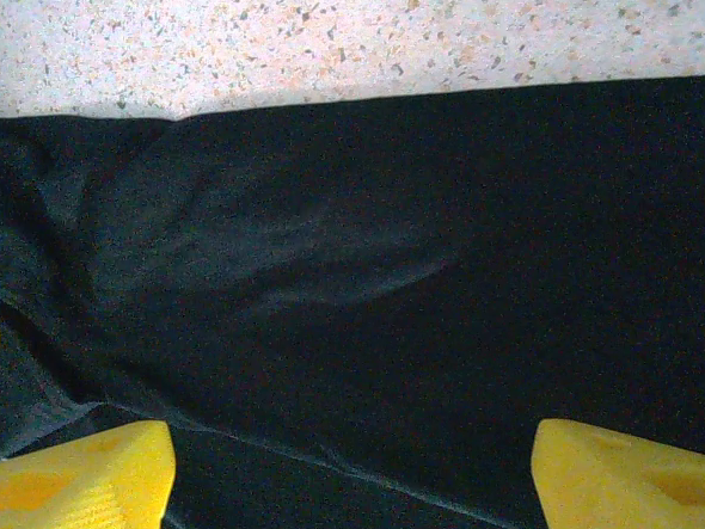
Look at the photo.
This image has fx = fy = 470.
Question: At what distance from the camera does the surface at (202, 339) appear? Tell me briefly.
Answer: About 21.2 centimetres from the camera.

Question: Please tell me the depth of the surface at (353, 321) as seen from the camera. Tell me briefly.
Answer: 17.4 centimetres.

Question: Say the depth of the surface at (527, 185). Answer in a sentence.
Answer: It's about 13.6 centimetres away.

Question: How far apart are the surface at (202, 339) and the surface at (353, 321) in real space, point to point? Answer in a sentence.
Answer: I'd say 8.0 centimetres.

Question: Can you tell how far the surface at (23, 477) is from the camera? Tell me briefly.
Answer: About 7.0 centimetres from the camera.

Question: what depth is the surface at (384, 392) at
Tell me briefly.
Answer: Approximately 17.1 centimetres.

